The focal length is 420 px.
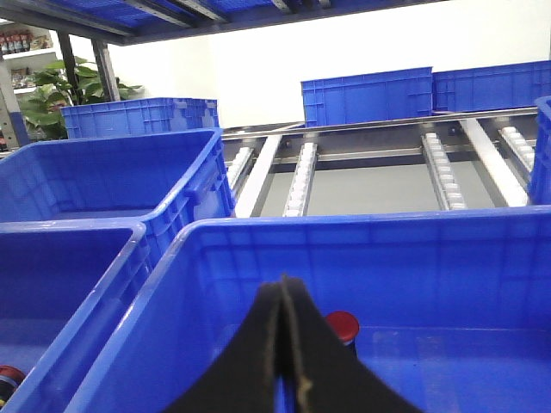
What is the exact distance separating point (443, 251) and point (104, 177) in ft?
2.259

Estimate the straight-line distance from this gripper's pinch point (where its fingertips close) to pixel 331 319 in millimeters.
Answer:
352

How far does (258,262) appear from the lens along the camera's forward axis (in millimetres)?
506

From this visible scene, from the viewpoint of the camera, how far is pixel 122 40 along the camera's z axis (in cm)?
213.3

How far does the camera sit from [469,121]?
3.427 ft

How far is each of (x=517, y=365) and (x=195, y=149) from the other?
0.609 m

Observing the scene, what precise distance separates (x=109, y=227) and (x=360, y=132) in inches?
29.74

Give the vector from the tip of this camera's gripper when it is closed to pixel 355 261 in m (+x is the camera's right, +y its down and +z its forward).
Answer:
(0.091, 0.041, 0.362)

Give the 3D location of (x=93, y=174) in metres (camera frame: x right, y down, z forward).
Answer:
(-0.371, -0.047, 0.883)

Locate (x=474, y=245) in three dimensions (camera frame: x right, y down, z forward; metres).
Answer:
(0.211, 0.051, 0.446)

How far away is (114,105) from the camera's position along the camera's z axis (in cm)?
158.6

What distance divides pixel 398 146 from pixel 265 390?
3.609ft

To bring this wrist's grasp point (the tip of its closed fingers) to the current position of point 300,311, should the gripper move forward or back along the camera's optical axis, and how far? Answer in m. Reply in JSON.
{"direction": "back", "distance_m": 0.023}

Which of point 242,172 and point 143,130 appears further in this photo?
point 143,130

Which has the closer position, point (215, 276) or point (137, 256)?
point (137, 256)

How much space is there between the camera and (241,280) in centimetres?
52.4

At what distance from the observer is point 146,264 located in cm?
50.5

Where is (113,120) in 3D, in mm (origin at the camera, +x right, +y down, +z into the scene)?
(-604, -287, 1613)

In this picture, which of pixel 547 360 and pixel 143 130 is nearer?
pixel 547 360

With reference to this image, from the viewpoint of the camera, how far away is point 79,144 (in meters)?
0.852

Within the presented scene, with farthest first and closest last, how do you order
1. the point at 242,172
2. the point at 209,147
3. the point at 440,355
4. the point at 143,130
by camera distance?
1. the point at 143,130
2. the point at 242,172
3. the point at 209,147
4. the point at 440,355

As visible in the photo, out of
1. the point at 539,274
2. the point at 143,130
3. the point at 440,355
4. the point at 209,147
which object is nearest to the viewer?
the point at 539,274

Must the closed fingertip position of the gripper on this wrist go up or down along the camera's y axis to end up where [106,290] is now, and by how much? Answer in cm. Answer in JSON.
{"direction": "down", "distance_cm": 5.9}

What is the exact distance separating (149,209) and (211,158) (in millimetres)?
257

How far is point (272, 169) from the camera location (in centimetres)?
102.4

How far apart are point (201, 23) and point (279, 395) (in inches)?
87.04

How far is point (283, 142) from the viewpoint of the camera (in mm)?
1145
